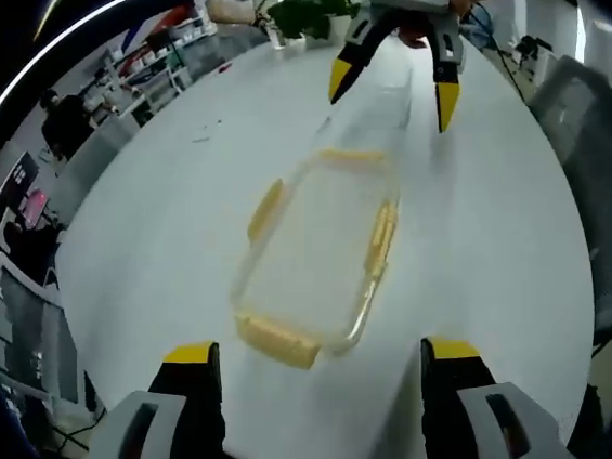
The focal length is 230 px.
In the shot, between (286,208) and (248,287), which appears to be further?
(286,208)

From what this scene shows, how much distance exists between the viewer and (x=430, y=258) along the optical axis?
0.163 m

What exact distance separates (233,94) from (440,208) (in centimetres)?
55.9

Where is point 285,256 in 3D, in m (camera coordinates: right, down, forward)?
(-0.018, 0.023, 0.199)

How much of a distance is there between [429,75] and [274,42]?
2.484 ft

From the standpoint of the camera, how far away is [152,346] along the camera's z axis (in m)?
0.182

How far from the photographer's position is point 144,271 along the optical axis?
0.243 meters

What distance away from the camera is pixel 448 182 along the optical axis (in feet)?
0.644

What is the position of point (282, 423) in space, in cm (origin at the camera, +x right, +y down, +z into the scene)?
(-2.0, 14.0, 12.2)

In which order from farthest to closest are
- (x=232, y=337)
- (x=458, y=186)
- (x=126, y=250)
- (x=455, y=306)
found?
(x=126, y=250), (x=458, y=186), (x=232, y=337), (x=455, y=306)

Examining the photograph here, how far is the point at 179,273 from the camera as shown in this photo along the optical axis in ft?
0.733

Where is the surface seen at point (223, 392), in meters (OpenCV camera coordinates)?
(-0.070, 0.131, 0.144)

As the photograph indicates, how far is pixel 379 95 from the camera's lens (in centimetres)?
32.2

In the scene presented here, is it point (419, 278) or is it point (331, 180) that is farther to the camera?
point (331, 180)

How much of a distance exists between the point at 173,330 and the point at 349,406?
0.577ft

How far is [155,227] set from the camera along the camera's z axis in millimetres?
283

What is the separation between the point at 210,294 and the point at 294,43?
1.013 metres

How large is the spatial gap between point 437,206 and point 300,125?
0.741 feet

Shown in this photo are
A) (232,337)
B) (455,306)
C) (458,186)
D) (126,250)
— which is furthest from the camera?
(126,250)

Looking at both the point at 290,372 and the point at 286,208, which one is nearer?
the point at 290,372

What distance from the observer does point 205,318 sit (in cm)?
18.6

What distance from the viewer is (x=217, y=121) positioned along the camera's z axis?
42.1 centimetres

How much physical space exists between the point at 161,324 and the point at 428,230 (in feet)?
0.909
